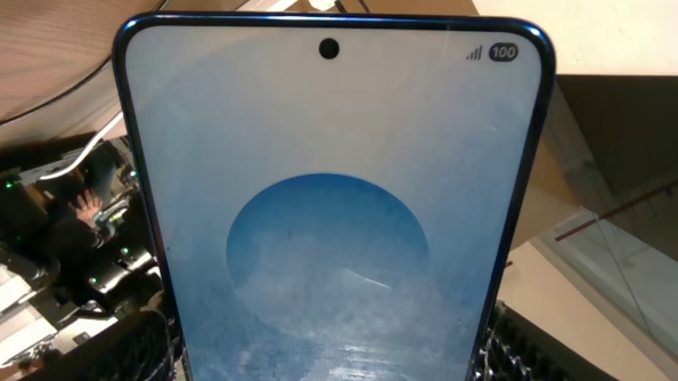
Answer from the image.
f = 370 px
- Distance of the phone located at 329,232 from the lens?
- 8.1 centimeters
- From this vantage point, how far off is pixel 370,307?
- 9.0 centimeters
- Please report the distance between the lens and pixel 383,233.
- 8.1 centimeters
